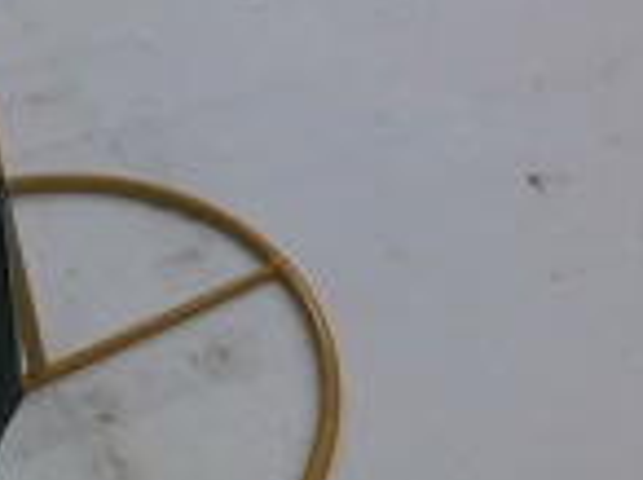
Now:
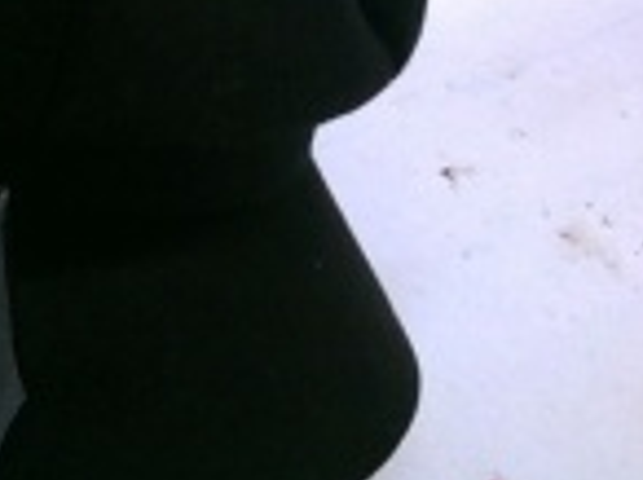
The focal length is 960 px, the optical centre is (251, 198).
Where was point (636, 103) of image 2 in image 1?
out of view
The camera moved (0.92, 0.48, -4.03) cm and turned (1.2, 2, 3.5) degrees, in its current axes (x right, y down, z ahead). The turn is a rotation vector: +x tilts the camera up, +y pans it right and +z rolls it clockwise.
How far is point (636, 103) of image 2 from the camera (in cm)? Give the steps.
Same point in image 1: out of view, so can't triangulate
Depth by eye: about 39.6 cm
